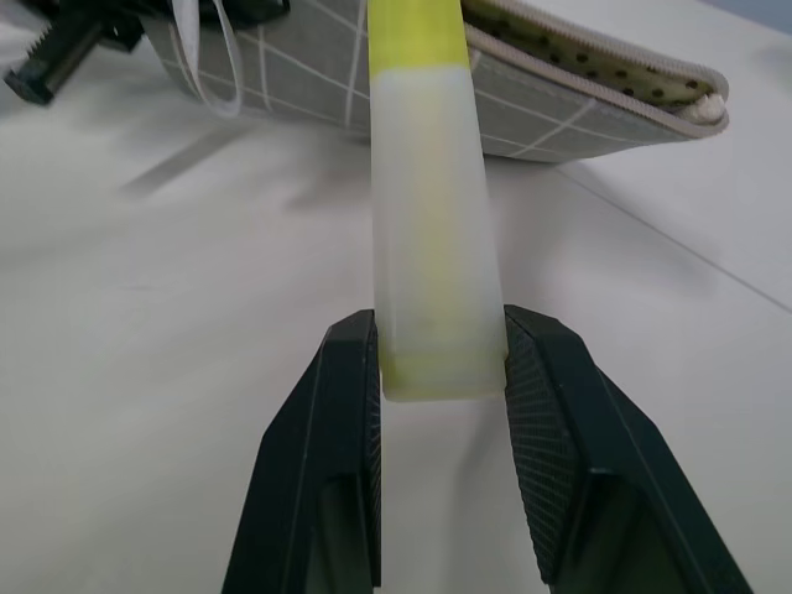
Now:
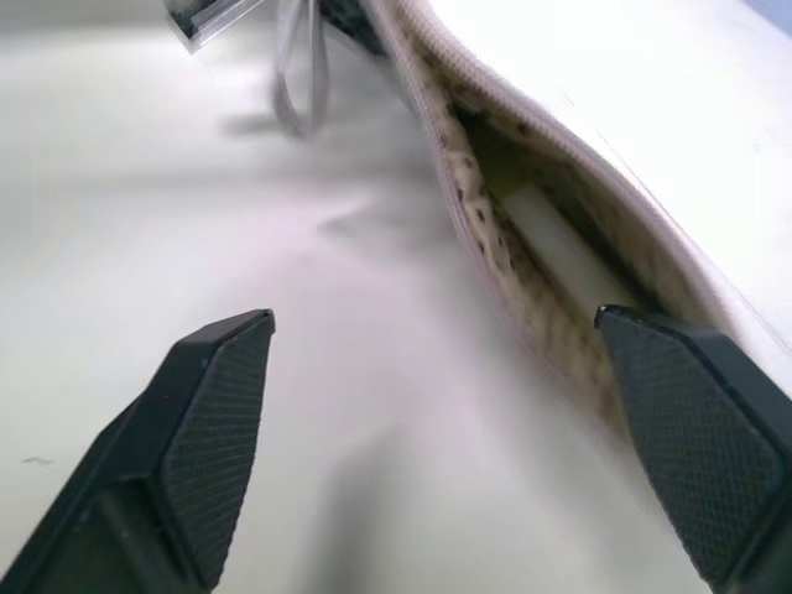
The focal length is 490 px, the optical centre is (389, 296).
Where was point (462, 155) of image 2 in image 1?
moved
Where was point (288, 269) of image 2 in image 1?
[122, 302]
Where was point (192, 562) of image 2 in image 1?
on the gripper
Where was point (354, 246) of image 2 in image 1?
[191, 260]
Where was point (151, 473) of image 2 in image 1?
on the gripper
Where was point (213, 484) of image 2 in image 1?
on the gripper
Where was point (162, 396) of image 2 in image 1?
on the gripper
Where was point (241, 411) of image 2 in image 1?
on the gripper
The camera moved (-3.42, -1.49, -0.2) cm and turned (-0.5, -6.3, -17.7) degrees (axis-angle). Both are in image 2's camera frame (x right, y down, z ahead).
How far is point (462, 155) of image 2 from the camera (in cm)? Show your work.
Same point in image 1: it moved, so can't triangulate
Estimated depth ≈ 14.3 cm
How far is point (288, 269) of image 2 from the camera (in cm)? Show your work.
Same point in image 1: (122, 302)
Lens distortion: small
With the camera's turn undone = (122, 302) rotated by (0.5, 6.3, 17.7) degrees = (198, 228)
Shift in x = 198 − 288 = -90 px
Pixels from centre = 198 − 389 = -191 px
Depth = (focal length × move right − pixels from centre × move ahead) ÷ shift = (490 × (-3.42) − (-191) × (-0.2)) ÷ (-90) = (-1675.8 − 38.2) ÷ (-90) = -1714 ÷ (-90) = 19.0 cm
